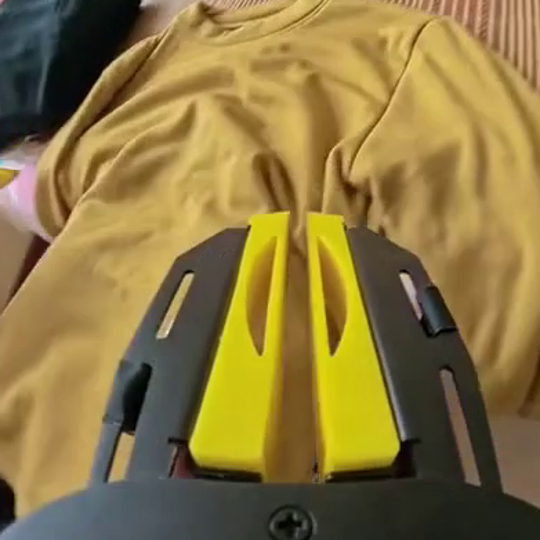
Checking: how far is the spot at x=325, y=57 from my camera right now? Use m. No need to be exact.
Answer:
Close to 0.33 metres.
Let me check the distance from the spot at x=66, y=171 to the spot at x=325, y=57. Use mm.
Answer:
Best guess: 338 millimetres.
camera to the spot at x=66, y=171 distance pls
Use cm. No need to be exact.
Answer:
44 centimetres.
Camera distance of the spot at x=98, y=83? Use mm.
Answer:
I'd say 449 millimetres.
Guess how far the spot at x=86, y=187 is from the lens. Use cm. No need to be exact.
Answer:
Close to 42 centimetres.
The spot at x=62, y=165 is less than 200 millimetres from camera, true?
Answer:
No
